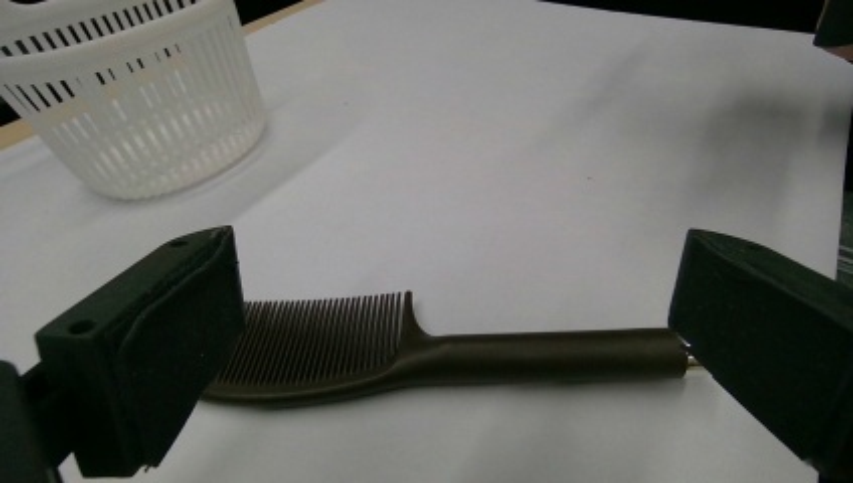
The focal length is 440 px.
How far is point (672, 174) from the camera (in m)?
0.26
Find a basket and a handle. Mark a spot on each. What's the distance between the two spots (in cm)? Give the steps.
Basket: pixel (129, 83), depth ≈ 22.2 cm
Handle: pixel (632, 355), depth ≈ 16.2 cm
Offset in the image plane ≈ 26.0 cm
Depth offset = 22.2 - 16.2 = 6.0 cm
Distance = √(offset in the image plane² + depth offset²) = √(26.0² + 6.0²) = 26.7 cm
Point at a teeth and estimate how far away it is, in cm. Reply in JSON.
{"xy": [312, 341], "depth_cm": 19.0}
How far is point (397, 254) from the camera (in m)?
0.23
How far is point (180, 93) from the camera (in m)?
0.24
